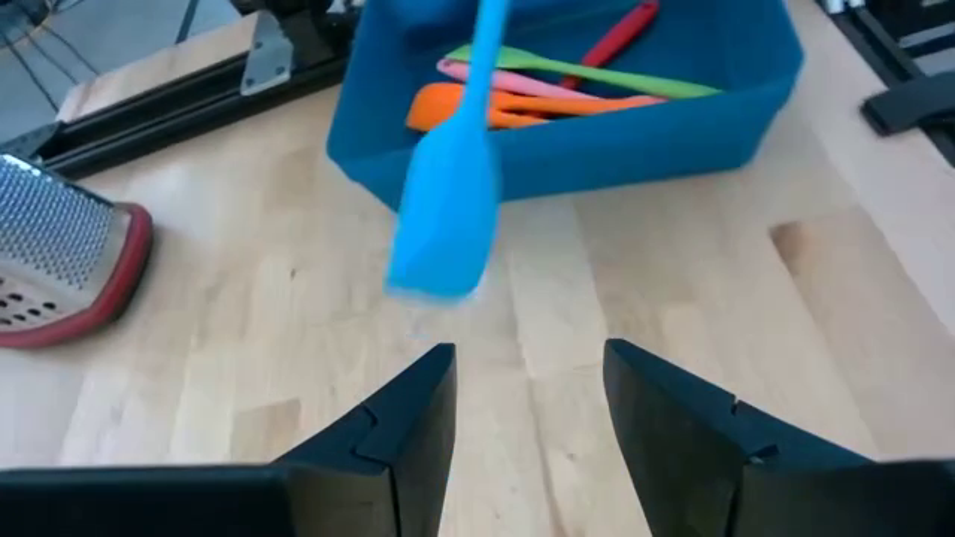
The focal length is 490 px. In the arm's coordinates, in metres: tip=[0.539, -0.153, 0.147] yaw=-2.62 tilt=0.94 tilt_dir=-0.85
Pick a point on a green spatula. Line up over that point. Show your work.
Green spatula: pixel (515, 58)
Spot straight below the gripper: (587, 472)
Offset right in the picture ≈ -0.015 m
Offset up in the picture ≈ 0.279 m
Picture right, in the arm's axes = (cos(yaw), sin(yaw)) = (cos(-2.62), sin(-2.62)) = (-0.867, -0.498)
Picture up, in the arm's axes = (-sin(yaw), cos(yaw)) = (0.498, -0.867)
Move = offset right · picture right + offset up · picture up = -0.015 · (-0.867, -0.498) + 0.279 · (0.498, -0.867) = (0.152, -0.234) m
New position = tip + move = (0.539, -0.153) + (0.152, -0.234) = (0.691, -0.387) m
Length of the move = √(0.152² + (-0.234)²) = 0.279 m
Lined up before moving (within 0.02 m)? 0.279 ≥ 0.02, so no
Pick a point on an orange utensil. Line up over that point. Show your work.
Orange utensil: pixel (439, 96)
Spot straight below the gripper: (587, 472)
Offset right in the picture ≈ -0.068 m
Offset up in the picture ≈ 0.242 m
Picture right, in the arm's axes = (cos(yaw), sin(yaw)) = (cos(-2.62), sin(-2.62)) = (-0.867, -0.498)
Picture up, in the arm's axes = (-sin(yaw), cos(yaw)) = (0.498, -0.867)
Move = offset right · picture right + offset up · picture up = -0.068 · (-0.867, -0.498) + 0.242 · (0.498, -0.867) = (0.179, -0.176) m
New position = tip + move = (0.539, -0.153) + (0.179, -0.176) = (0.718, -0.329) m
Length of the move = √(0.179² + (-0.176)²) = 0.251 m
Lined up before moving (within 0.02 m)? 0.251 ≥ 0.02, so no
